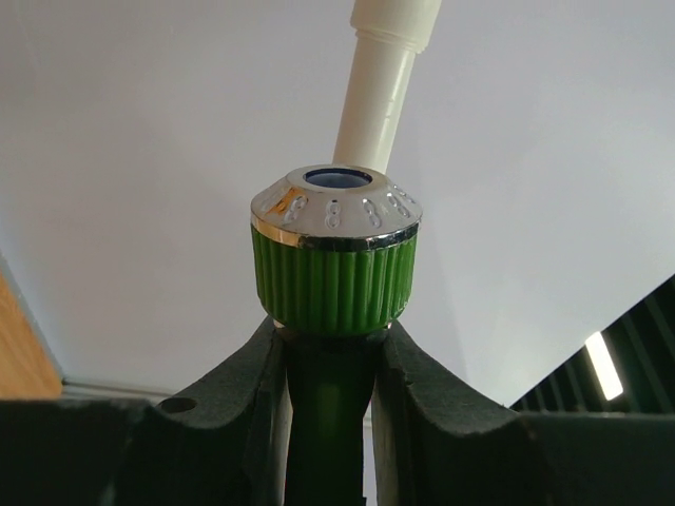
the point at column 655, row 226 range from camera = 613 mm
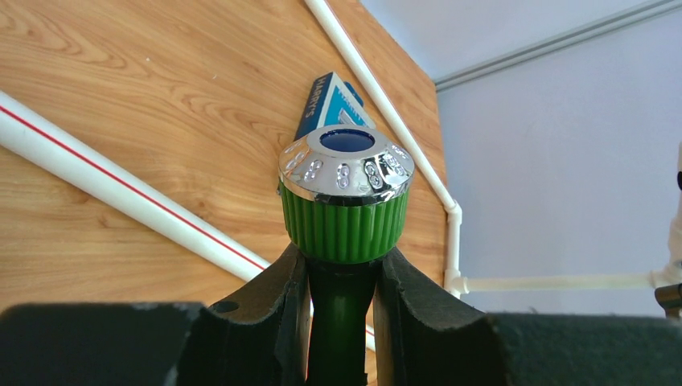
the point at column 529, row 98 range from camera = 866 mm
